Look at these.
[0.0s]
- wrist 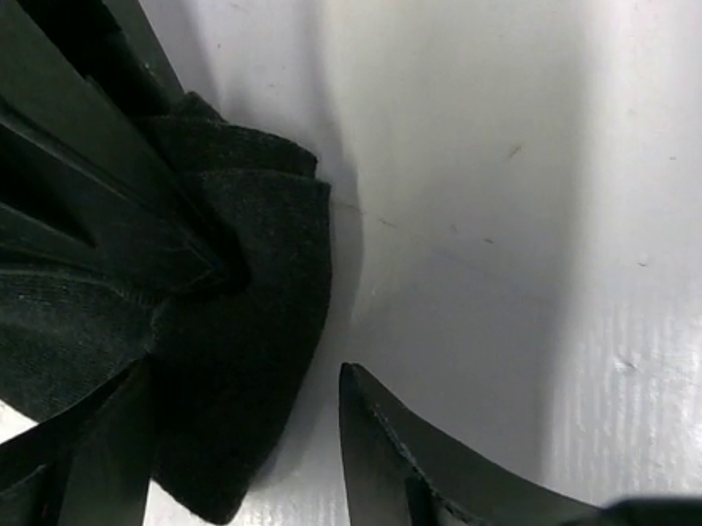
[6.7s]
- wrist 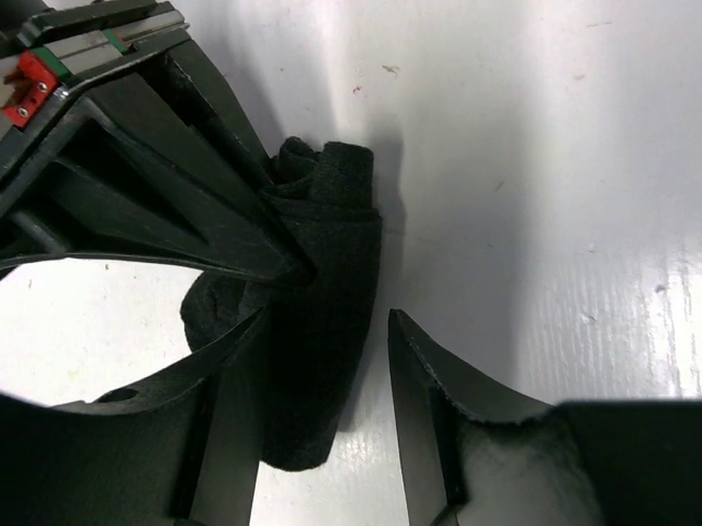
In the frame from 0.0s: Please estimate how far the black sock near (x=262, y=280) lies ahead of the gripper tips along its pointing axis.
~1.2 cm

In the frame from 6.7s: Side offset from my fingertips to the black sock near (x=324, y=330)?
0.2 cm to the left

